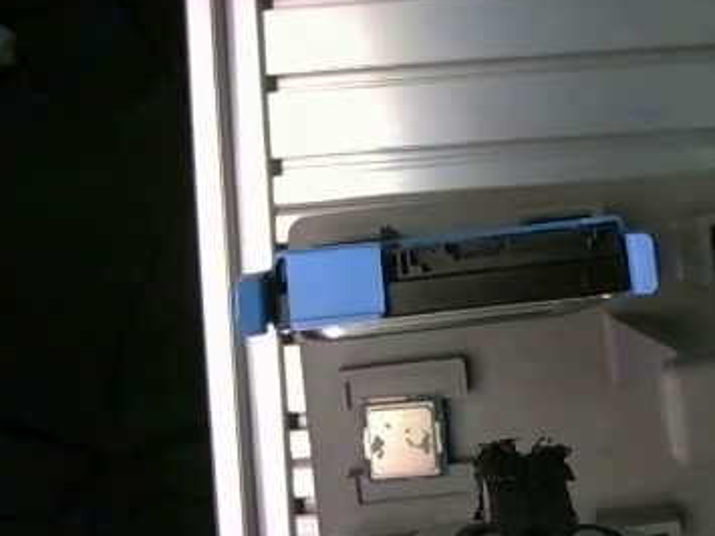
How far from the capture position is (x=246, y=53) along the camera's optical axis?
37.8 centimetres

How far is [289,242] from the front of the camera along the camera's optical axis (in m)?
0.37

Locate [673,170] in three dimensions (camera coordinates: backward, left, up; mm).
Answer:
(-354, -147, 45)

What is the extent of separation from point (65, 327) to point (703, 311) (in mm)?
1075

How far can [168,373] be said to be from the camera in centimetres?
123.8

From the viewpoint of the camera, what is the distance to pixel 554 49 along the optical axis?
358 millimetres

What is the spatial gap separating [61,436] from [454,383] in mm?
1039

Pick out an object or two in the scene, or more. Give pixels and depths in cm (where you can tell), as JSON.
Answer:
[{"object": "small square chip", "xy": [403, 438], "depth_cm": 35.8}, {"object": "grey fixture plate", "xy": [671, 345]}, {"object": "disk", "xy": [446, 275], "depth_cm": 21.8}]

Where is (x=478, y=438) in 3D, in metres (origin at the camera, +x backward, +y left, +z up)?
(-0.366, -0.055, -0.077)

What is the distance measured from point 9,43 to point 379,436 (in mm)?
1101

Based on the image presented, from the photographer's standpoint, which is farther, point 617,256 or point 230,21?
point 230,21

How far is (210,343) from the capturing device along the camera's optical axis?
15.25 inches

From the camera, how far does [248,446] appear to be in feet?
1.28

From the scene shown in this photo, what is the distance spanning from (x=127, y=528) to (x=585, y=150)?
3.587 feet

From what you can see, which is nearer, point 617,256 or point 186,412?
point 617,256

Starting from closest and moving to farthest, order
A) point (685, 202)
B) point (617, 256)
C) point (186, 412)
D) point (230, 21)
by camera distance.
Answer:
1. point (617, 256)
2. point (685, 202)
3. point (230, 21)
4. point (186, 412)

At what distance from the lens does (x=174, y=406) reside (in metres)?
1.24

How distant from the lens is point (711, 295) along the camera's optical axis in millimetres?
350
